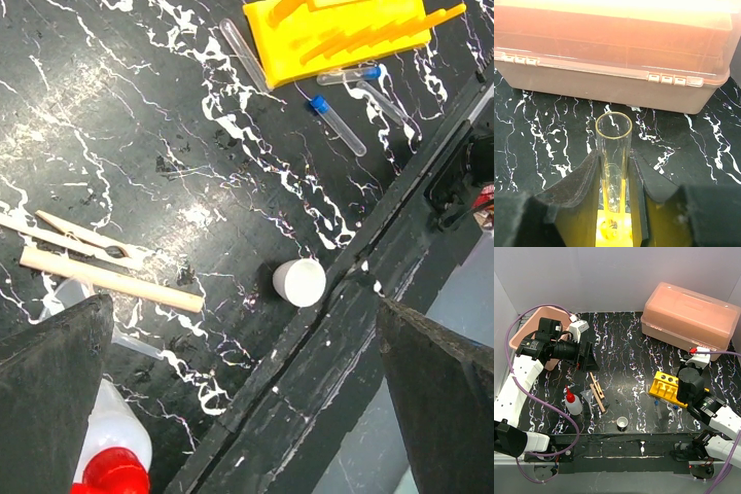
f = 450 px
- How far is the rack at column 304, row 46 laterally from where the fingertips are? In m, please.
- 0.055 metres right
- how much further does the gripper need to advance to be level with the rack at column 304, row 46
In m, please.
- about 0.338 metres
